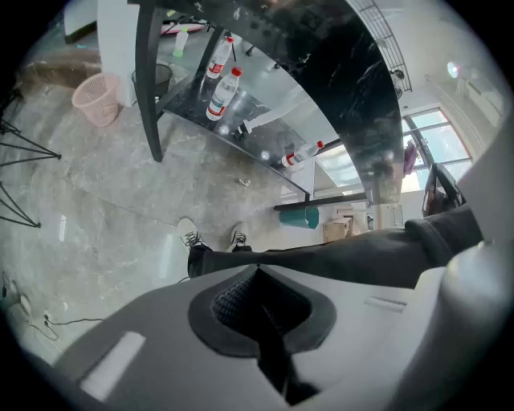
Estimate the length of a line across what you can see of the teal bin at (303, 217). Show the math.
Actual size ≈ 32.6 cm
Edges: (279, 217), (319, 217)
Size in pixels = 319 - 279 = 40 px
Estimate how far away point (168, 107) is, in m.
0.313
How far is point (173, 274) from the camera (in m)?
0.555
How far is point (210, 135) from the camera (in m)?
0.744
